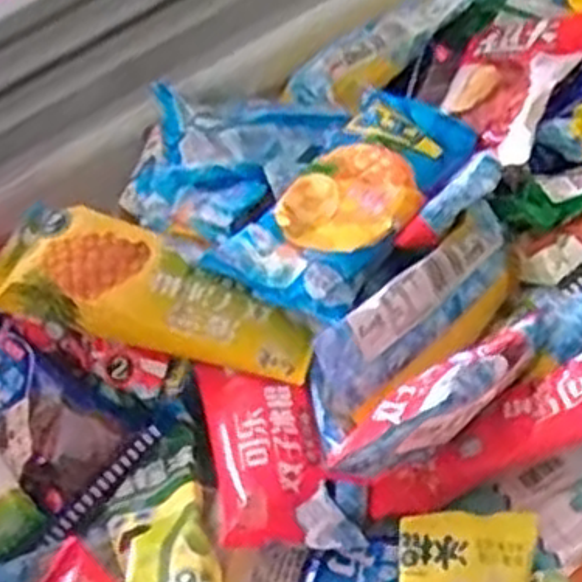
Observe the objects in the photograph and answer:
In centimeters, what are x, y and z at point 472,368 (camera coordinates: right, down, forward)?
(9.3, 4.0, 49.9)

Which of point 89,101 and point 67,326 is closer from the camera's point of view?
point 67,326

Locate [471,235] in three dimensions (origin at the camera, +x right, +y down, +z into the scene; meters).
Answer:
(0.112, -0.034, 0.613)

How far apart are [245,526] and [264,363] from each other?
0.103 m

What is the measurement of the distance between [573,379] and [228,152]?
0.888ft

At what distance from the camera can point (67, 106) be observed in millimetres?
705

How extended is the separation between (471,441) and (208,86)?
0.345 meters

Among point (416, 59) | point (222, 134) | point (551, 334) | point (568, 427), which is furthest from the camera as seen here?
point (416, 59)

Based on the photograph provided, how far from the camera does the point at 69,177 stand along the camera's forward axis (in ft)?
2.312

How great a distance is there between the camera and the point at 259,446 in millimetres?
532

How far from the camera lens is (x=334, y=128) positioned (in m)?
0.686

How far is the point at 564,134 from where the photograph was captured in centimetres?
65.8

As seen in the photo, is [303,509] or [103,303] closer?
[303,509]

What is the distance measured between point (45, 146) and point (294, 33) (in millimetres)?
206

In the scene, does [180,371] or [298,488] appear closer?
[298,488]

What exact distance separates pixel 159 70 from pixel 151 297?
219 millimetres

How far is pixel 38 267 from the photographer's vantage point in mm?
593

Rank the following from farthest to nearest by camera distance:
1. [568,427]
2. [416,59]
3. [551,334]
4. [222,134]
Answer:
[416,59], [222,134], [551,334], [568,427]

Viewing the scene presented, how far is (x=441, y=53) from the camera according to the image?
2.506ft

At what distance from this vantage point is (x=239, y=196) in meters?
0.646

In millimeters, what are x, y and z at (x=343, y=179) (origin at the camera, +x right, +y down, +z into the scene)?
(34, -69, 634)

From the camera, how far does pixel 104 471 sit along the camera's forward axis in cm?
56.7

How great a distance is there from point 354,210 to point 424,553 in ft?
0.753
